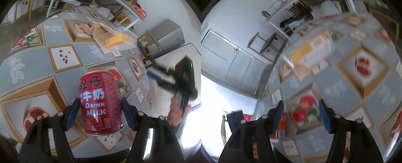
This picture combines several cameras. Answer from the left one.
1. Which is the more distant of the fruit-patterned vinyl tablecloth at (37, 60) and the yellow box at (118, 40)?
yellow box
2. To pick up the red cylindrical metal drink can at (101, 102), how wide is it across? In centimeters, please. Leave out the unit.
5.8
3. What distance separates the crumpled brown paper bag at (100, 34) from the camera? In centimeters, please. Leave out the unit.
24.8
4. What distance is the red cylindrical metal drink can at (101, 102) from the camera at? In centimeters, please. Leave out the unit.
9.4
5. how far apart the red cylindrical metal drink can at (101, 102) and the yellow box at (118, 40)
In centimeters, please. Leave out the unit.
20.9
